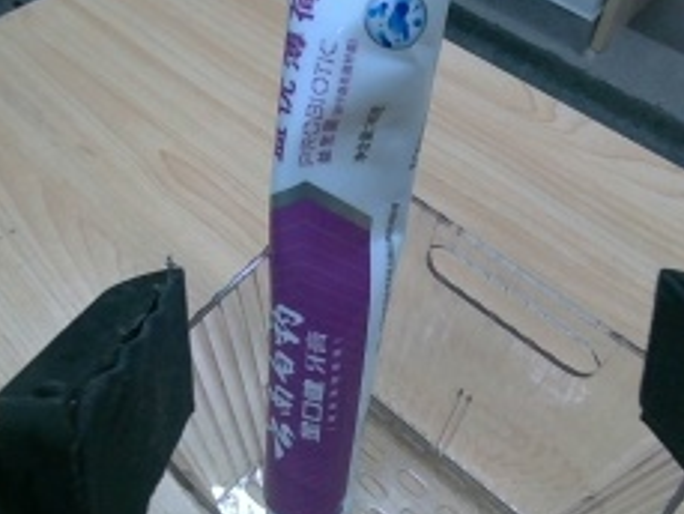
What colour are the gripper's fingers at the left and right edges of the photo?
The gripper's fingers are black.
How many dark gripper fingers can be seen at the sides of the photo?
There are two dark gripper fingers.
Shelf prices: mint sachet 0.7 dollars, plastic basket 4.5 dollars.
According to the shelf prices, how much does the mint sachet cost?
The mint sachet costs 0.7 dollars.
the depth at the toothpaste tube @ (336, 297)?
That's 16.5 cm.
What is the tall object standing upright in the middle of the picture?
A toothpaste tube
